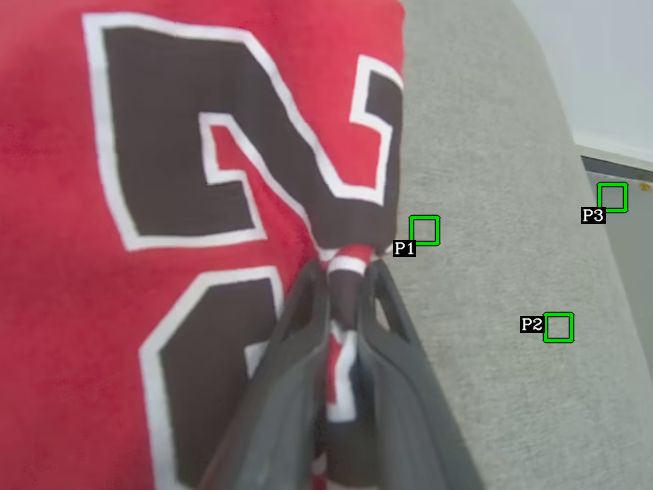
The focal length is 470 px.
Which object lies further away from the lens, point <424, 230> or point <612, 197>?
point <612, 197>

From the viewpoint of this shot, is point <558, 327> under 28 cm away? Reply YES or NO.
YES

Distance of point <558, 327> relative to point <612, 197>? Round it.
about 74 cm

